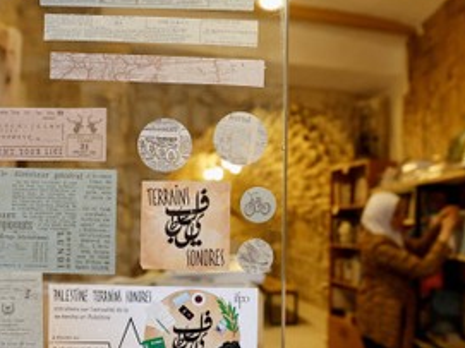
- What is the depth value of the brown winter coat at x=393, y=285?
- around 4.00m
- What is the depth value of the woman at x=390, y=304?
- around 3.97m
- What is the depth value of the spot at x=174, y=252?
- around 1.29m
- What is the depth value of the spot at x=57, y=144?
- around 1.29m
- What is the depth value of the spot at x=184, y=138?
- around 1.29m
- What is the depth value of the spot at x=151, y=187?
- around 1.29m
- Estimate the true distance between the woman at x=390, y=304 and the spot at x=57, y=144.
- around 2.98m
